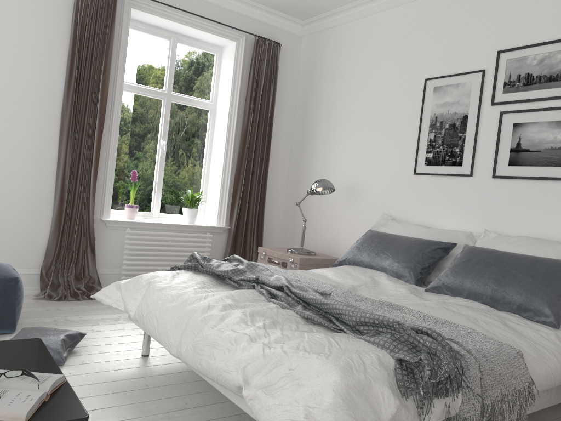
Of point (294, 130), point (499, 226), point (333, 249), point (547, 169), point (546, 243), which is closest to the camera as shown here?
point (546, 243)

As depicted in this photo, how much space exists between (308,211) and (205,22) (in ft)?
7.16

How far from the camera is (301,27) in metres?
5.47

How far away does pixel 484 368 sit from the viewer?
5.83ft

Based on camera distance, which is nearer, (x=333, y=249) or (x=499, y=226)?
(x=499, y=226)

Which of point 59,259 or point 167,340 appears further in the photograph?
point 59,259

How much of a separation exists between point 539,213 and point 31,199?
3.89 m

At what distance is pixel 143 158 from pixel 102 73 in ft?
3.25

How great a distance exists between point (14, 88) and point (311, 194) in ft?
8.57

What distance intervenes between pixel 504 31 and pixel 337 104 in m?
1.78

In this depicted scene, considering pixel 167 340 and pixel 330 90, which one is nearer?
pixel 167 340

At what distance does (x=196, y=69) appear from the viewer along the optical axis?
519cm

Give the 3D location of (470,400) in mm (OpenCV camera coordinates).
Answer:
(664, 664, 1699)

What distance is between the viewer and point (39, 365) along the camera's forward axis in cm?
183

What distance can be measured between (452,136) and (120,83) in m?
2.93

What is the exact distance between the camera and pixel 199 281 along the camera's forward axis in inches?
108

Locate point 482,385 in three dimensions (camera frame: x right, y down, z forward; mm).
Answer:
(732, 633, 1757)

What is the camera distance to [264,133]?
206 inches

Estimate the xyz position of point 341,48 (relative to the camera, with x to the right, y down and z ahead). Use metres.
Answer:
(0.63, -1.66, 4.99)

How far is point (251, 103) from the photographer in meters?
5.10

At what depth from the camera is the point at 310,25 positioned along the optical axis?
17.7ft

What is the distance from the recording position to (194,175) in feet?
17.3

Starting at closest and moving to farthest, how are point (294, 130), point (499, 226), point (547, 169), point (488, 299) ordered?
point (488, 299) < point (547, 169) < point (499, 226) < point (294, 130)
